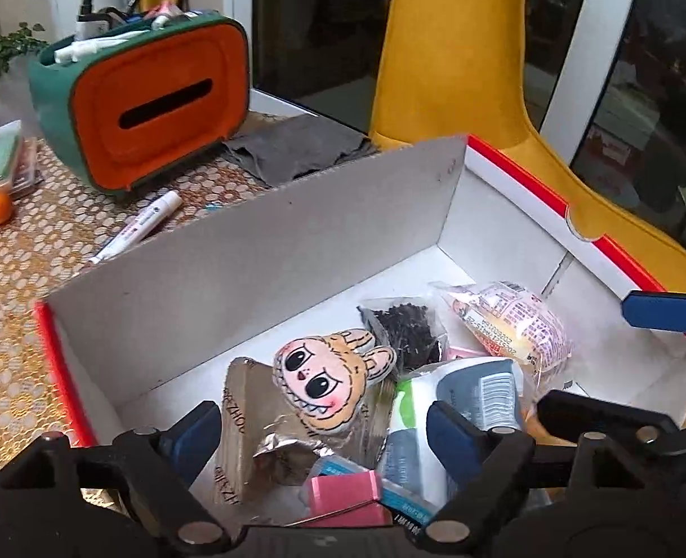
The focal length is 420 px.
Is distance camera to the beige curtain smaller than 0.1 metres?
I can't tell, because I don't see any beige curtain.
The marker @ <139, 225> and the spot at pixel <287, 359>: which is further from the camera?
The marker @ <139, 225>
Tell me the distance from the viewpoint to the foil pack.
0.198 metres
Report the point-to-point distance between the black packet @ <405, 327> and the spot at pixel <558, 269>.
0.108 metres
